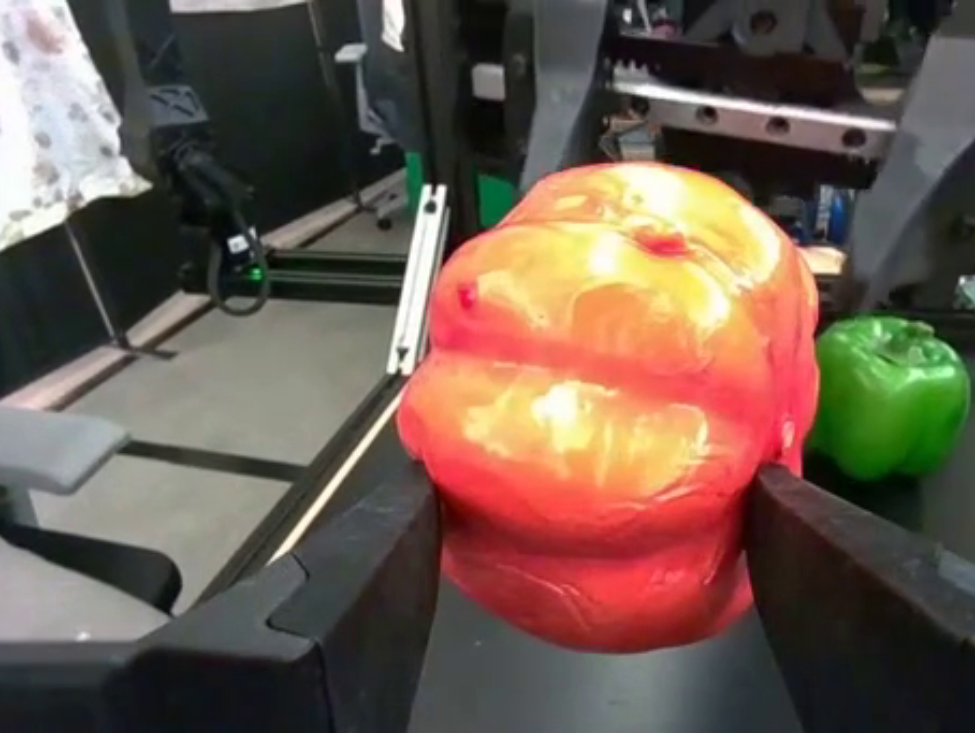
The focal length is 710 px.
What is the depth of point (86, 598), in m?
0.556
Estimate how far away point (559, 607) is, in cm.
9.8
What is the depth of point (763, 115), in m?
0.189
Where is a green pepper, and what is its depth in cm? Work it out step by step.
Pixel: (896, 377)
Edge pixels: (884, 478), (898, 319)
Span in pixels = sqrt((898 - 884)^2 + (478 - 319)^2) = 160 px
Actual span: about 8.3 cm
Distance = focal length * actual span / span in pixels = 710 * 8.3 / 160 = 36.8 cm
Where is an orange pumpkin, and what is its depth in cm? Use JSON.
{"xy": [610, 394], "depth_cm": 9.5}
